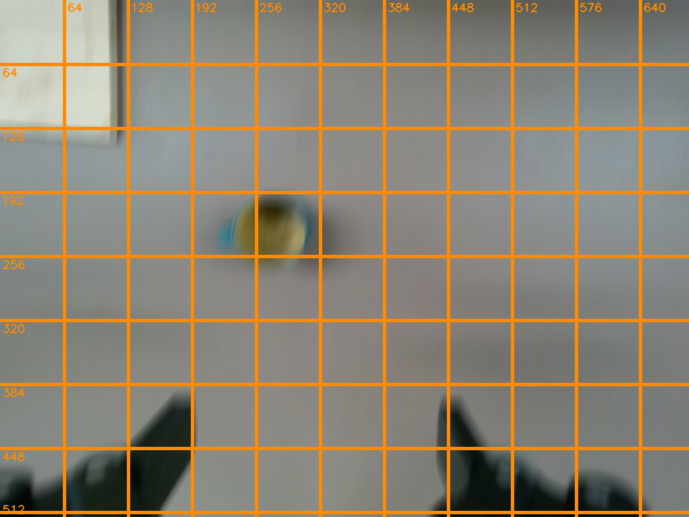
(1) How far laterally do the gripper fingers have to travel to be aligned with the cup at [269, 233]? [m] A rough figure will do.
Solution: 0.09 to the left
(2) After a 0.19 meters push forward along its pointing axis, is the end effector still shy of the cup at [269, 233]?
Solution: Yes.
